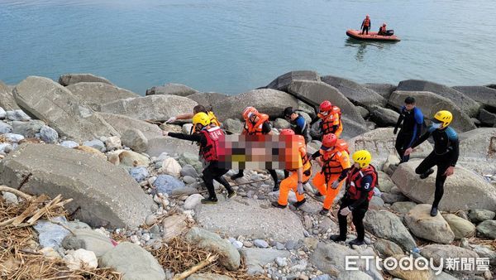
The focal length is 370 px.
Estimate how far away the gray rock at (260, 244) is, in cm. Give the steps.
Edges: (253, 242), (268, 244)
Real span ≈ 24.7 cm
Span in pixels = √((268 − 253)² + (244 − 242)²) = 15 px
Distance from the camera = focal length × real span ÷ span in pixels = 370 × 24.7 ÷ 15 = 609.3 cm
